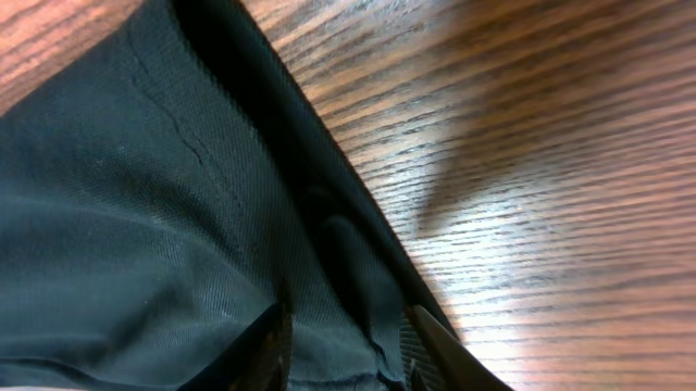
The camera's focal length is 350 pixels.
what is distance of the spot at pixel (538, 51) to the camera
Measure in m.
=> 0.069 meters
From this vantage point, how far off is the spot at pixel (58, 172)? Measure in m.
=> 0.115 meters
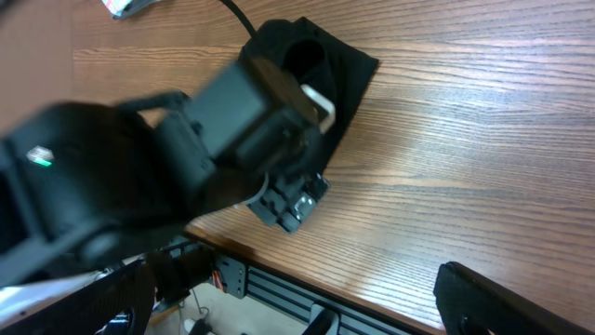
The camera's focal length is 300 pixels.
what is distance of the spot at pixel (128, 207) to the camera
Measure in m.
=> 0.135 meters
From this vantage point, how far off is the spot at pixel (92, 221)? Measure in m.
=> 0.126 meters
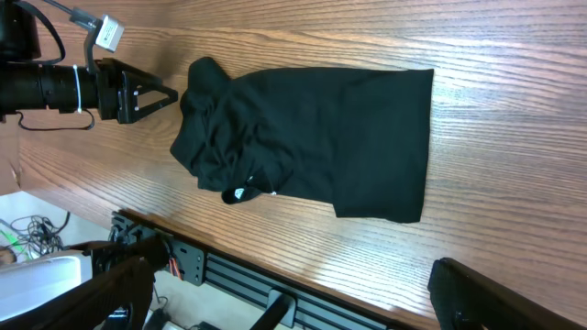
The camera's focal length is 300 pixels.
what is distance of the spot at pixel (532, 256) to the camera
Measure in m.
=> 0.332 meters
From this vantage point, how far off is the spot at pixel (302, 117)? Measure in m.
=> 0.405 meters
